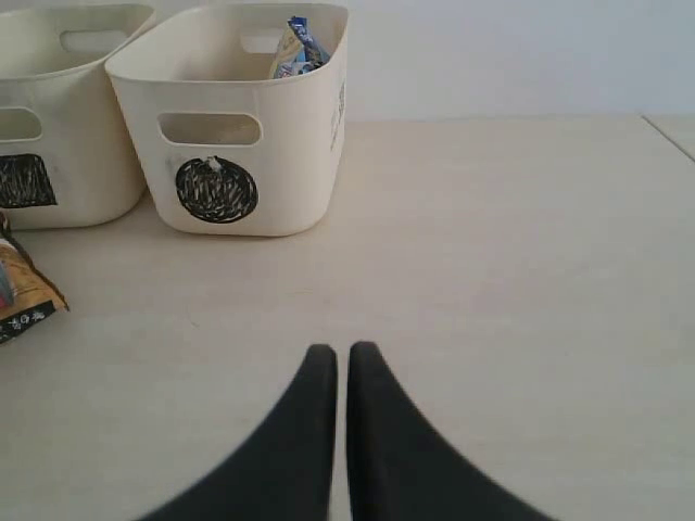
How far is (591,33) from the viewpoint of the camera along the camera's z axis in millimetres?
613

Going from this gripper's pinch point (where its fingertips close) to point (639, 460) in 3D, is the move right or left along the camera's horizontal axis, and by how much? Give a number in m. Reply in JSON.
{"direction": "right", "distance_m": 0.157}

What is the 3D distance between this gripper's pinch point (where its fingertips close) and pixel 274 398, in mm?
227

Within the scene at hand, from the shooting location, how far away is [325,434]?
0.263 feet

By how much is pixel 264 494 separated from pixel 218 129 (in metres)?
0.414

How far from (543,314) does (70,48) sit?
0.590 metres

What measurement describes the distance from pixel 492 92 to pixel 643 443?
46.2 centimetres

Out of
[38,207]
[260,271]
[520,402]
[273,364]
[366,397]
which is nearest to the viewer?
[366,397]

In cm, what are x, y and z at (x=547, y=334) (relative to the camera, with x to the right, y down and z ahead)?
(13.6, 6.8, 36.7)

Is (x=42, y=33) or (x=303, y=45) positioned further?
(x=42, y=33)

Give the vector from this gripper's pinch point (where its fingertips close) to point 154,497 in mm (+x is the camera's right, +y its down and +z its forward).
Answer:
(-101, 106, 163)

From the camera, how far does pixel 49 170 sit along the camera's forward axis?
0.453m

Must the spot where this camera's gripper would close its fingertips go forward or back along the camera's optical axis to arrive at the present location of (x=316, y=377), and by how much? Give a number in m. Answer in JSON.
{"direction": "back", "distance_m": 0.022}

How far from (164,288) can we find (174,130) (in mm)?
126

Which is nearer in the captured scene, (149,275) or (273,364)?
(273,364)

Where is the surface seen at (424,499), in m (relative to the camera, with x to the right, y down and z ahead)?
(0.009, 0.031, 0.063)

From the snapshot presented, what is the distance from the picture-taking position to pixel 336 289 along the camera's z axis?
1.361 feet

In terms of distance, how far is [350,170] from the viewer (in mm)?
573

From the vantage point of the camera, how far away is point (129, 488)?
0.945 feet

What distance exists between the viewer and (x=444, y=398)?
1.073ft

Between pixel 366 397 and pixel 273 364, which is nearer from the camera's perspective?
pixel 366 397

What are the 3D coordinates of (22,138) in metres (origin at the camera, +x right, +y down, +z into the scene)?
(-0.268, -0.080, 0.445)

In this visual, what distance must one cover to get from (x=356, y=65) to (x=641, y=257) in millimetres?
377

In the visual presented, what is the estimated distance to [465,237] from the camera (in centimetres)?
46.5

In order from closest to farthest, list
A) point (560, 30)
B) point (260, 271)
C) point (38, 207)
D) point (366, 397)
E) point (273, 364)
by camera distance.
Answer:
point (366, 397)
point (273, 364)
point (260, 271)
point (38, 207)
point (560, 30)

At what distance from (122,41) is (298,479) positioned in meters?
0.662

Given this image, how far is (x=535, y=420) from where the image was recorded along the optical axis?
313 millimetres
